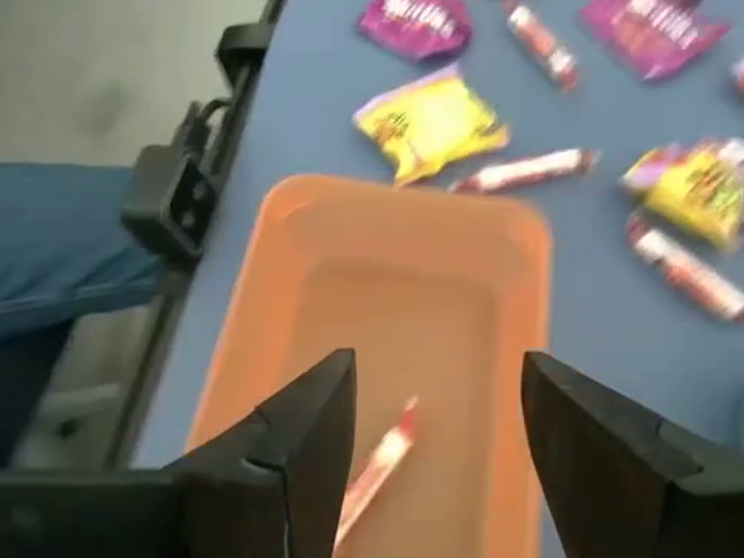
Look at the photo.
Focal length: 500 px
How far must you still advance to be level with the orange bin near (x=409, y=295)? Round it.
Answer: 6 in
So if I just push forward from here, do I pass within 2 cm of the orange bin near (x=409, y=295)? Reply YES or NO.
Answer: NO
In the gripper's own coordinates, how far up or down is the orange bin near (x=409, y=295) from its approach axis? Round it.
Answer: 2 in down
